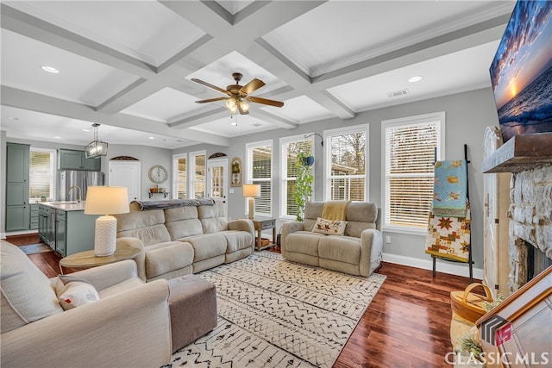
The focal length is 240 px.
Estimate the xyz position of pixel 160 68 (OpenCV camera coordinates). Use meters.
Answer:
(-1.26, -1.26, 2.63)

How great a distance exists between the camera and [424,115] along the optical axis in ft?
12.1

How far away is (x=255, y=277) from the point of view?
3244mm

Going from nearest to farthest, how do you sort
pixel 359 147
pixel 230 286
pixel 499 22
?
pixel 499 22, pixel 230 286, pixel 359 147

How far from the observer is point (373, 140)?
4.17 m

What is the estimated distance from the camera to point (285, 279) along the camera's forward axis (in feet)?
10.4

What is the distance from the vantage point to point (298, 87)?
9.92 feet

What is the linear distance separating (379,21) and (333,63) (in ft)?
2.36

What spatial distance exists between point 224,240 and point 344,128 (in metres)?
2.93

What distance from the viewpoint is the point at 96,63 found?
8.97 feet

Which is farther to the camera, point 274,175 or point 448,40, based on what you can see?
point 274,175

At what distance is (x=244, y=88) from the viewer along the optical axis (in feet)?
8.84

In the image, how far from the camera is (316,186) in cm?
488

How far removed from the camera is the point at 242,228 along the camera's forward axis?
432 cm

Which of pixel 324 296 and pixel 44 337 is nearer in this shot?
pixel 44 337

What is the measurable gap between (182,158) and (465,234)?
292 inches

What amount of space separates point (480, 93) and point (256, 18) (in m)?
3.27

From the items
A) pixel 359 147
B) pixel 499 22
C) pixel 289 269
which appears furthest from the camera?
pixel 359 147

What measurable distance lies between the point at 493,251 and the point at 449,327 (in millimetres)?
808

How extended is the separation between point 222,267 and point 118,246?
147cm

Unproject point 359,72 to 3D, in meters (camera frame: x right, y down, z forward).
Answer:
(0.91, -1.22, 2.63)

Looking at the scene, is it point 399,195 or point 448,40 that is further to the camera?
point 399,195

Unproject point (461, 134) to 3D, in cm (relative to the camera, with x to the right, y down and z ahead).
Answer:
(264, -70, 343)
